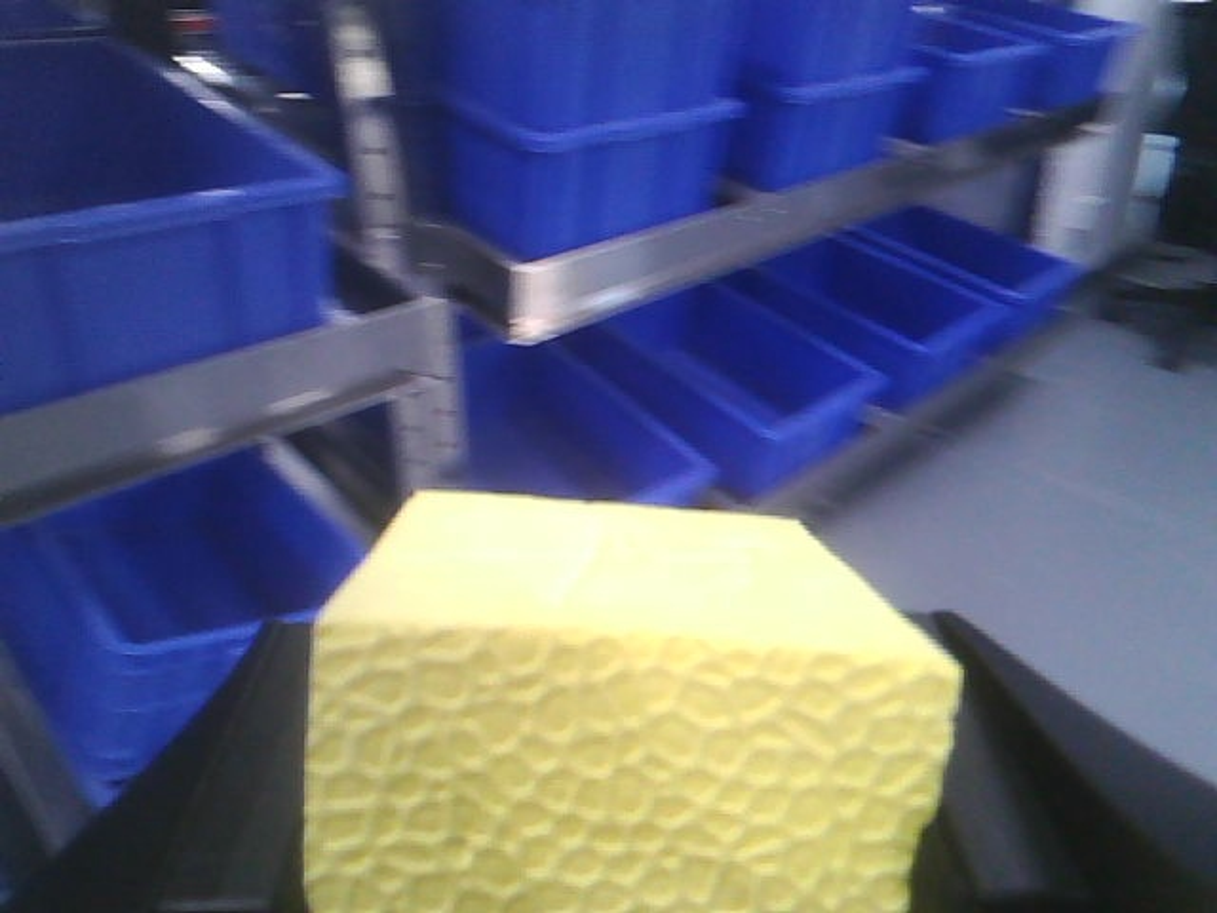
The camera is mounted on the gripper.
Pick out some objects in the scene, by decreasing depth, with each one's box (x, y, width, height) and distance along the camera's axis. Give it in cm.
1. blue plastic bin: [850, 207, 232, 132], 223.7 cm
2. blue plastic bin: [730, 238, 276, 171], 215.4 cm
3. blue plastic bin: [956, 0, 183, 110], 188.8 cm
4. blue plastic bin: [565, 285, 317, 213], 187.9 cm
5. blue plastic bin: [901, 15, 145, 128], 163.0 cm
6. blue plastic bin: [464, 340, 251, 166], 163.0 cm
7. blue plastic bin: [728, 68, 194, 122], 128.0 cm
8. blue plastic bin: [0, 453, 363, 344], 110.9 cm
9. blue plastic bin: [447, 99, 295, 162], 103.5 cm
10. metal shelving rack: [0, 0, 1101, 525], 101.3 cm
11. blue plastic bin: [424, 0, 318, 131], 97.1 cm
12. blue plastic bin: [0, 40, 344, 375], 77.6 cm

